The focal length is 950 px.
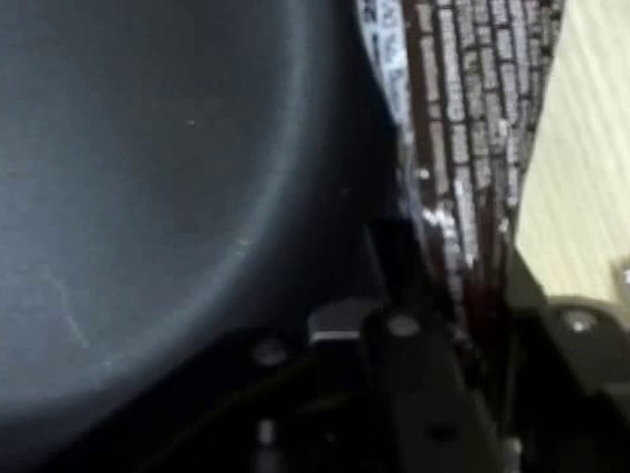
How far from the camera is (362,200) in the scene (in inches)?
9.99

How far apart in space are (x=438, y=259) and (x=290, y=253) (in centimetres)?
13.1

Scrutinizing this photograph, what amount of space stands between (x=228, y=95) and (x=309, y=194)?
0.036 metres

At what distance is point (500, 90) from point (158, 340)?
172 millimetres

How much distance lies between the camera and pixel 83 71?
25.7 cm

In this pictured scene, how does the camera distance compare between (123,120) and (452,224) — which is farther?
(123,120)

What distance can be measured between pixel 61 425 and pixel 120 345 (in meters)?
0.029

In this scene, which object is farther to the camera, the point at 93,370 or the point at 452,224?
the point at 93,370

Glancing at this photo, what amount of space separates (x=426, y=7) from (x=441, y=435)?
60 millimetres

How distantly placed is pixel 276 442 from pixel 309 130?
15.5cm

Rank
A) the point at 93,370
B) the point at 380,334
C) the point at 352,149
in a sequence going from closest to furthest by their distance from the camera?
the point at 380,334 → the point at 352,149 → the point at 93,370

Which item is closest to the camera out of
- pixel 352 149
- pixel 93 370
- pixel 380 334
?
pixel 380 334

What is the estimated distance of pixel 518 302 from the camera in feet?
0.463

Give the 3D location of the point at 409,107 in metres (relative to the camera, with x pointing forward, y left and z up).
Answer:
(0.134, -0.013, 0.018)

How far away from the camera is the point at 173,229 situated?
0.896ft

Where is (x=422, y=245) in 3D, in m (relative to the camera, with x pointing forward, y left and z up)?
(0.142, -0.016, -0.001)

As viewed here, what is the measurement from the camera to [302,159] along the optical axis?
267 millimetres

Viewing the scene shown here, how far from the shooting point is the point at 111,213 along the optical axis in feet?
0.888

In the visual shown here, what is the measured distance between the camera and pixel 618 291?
0.978ft

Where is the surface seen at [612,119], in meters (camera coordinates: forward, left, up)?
(0.279, -0.086, 0.034)

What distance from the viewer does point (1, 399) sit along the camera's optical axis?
285 mm

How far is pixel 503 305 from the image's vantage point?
143 millimetres

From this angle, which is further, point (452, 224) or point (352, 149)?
point (352, 149)
